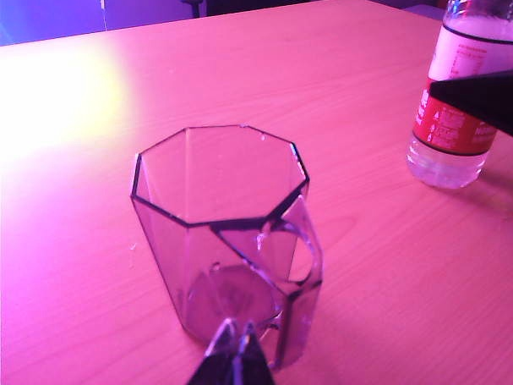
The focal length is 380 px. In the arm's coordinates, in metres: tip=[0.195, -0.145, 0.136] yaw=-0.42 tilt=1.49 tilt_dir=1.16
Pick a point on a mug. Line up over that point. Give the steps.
Mug: pixel (229, 224)
Going straight down, the gripper lands: below the picture
Offset right in the picture: about -0.010 m
Offset up in the picture: about 0.056 m
Picture right, in the arm's axes = (cos(yaw), sin(yaw)) = (cos(-0.42), sin(-0.42)) = (0.913, -0.408)
Picture up, in the arm's axes = (-sin(yaw), cos(yaw)) = (0.408, 0.913)
Move = offset right * picture right + offset up * picture up = -0.010 * (0.913, -0.408) + 0.056 * (0.408, 0.913) = (0.014, 0.055) m
Target = tip + move = (0.195, -0.145) + (0.014, 0.055) = (0.209, -0.090) m
Length of the move = sqrt(0.014^2 + 0.055^2) = 0.057 m
Lined up before the move (within 0.02 m)? 0.057 >= 0.02, so no
